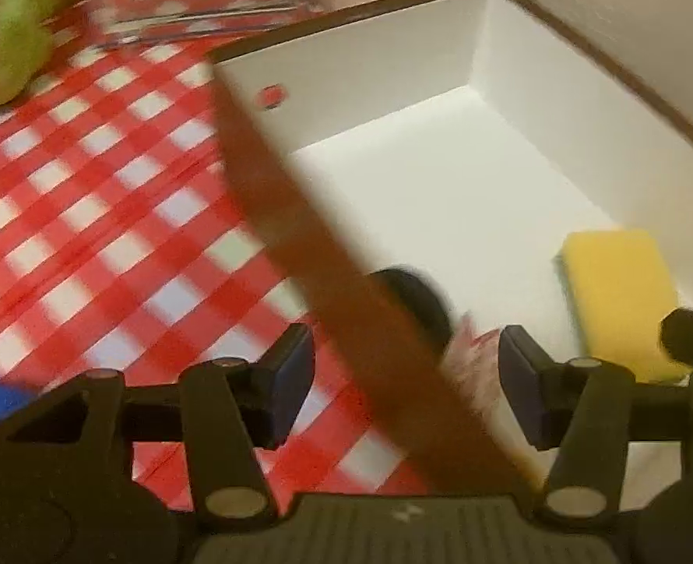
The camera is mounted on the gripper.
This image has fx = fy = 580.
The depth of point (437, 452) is 268 mm.
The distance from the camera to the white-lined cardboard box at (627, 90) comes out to 344 mm.
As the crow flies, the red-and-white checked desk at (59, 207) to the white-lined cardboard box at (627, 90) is 420 mm.
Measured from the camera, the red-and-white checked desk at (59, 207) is 398 mm away.
